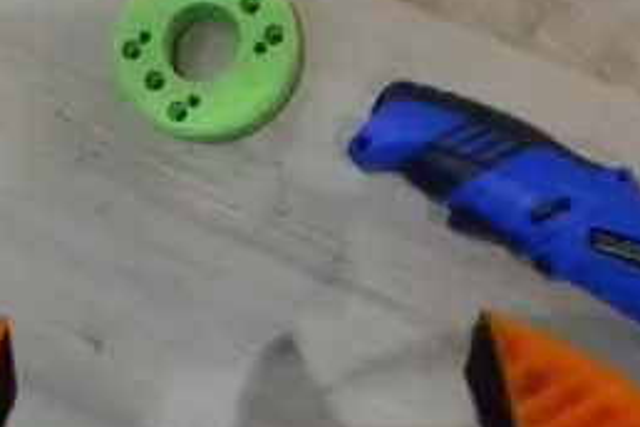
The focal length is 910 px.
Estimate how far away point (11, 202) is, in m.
0.466
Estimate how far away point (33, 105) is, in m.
0.465
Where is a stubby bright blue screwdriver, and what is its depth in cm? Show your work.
Position in the image: (546, 202)
Edge pixels: (586, 289), (638, 184)
Apparent span = √((638 − 586)² + (289 − 184)²) = 117 px
Actual span ≈ 4.9 cm
Distance = focal length × actual span ÷ apparent span = 910 × 4.9 ÷ 117 = 38.1 cm
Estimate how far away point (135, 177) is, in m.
0.454
